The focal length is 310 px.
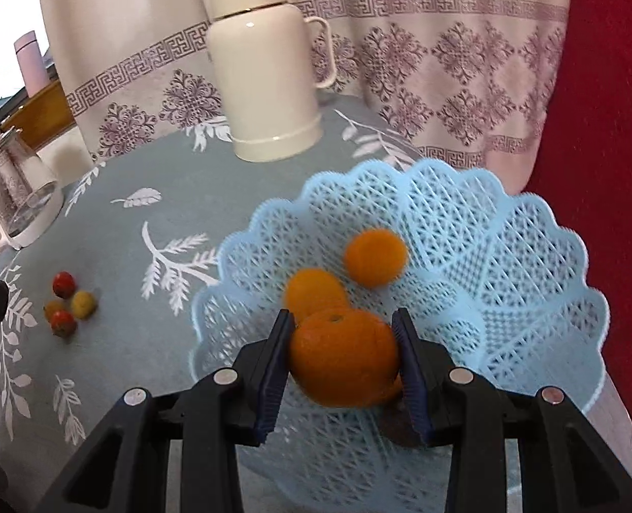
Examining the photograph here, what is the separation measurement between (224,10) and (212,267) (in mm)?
274

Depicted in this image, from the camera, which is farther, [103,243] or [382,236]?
[103,243]

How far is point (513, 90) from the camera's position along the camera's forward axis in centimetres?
60.9

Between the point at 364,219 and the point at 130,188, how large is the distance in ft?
1.17

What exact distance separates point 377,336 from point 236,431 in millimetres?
55

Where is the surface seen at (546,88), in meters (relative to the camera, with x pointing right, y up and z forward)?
(0.681, 0.497, 0.641)

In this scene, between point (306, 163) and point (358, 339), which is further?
point (306, 163)

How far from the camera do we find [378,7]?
40.4 centimetres

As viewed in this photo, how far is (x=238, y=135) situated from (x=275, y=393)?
1.124 feet

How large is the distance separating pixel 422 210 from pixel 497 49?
2.230 feet

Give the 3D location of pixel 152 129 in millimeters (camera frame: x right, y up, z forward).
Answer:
(-342, 252, 538)

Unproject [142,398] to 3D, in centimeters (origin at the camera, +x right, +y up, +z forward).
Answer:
(-4.7, -3.8, 6.7)

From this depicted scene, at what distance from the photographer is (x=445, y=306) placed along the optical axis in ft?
0.61

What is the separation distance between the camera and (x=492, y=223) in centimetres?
18.3

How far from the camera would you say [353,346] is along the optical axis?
9.8cm

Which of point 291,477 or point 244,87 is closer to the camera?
point 291,477

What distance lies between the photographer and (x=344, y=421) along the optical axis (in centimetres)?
14.3

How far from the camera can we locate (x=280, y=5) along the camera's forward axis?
0.849 ft

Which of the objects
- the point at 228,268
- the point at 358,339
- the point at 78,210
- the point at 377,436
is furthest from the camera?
the point at 78,210

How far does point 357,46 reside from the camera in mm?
492

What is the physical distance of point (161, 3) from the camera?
36.5 cm

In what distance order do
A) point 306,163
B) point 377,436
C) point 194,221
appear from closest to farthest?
point 377,436, point 194,221, point 306,163

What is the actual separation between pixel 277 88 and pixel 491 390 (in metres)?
0.34
